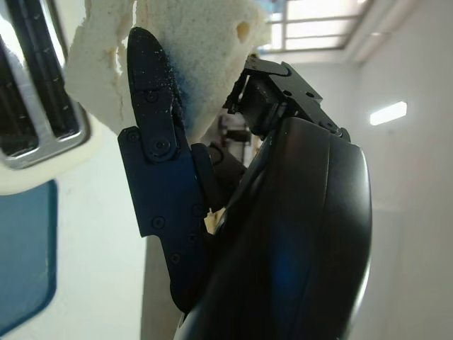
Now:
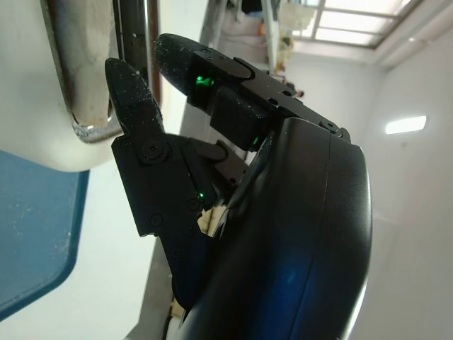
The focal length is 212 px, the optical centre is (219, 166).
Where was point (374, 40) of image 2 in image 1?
[341, 40]
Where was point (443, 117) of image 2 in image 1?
[421, 99]
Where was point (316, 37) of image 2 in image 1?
[287, 48]
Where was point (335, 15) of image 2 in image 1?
[300, 25]
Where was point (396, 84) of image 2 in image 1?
[370, 77]
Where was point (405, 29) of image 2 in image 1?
[366, 26]
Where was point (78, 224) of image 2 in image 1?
[54, 251]
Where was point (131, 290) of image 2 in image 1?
[125, 315]
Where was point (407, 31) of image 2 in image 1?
[369, 27]
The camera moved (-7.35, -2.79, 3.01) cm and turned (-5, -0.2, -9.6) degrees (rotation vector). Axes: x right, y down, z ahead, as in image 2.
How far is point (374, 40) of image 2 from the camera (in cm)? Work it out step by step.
In image 1: (341, 40)
Lens distortion: small
With the camera's turn undone = (341, 40) rotated by (5, 0.2, 9.6) degrees = (371, 37)
Disparity in x = 371 − 374 = -3 px, too small to triangulate
Depth by eye ≈ 375.9 cm
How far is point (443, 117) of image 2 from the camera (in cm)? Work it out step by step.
In image 1: (421, 99)
Lens distortion: too large to triangulate
Depth by eye ≈ 267.1 cm
